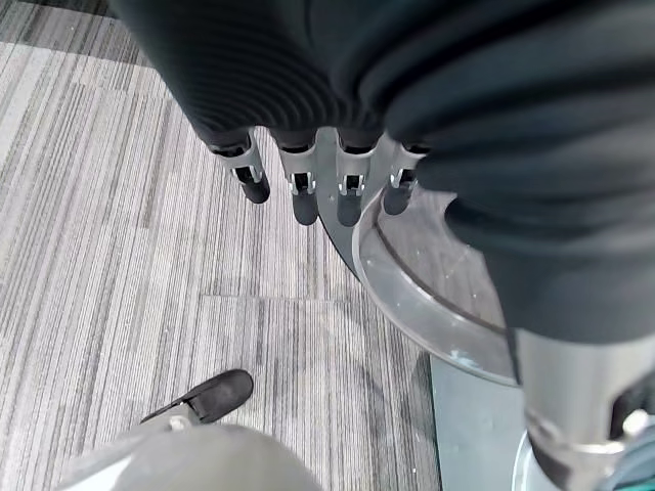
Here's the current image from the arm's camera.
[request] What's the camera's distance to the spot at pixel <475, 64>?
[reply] 0.05 m
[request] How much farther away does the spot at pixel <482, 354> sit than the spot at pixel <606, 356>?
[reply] 0.20 m
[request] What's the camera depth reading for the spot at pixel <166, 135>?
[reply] 0.63 m
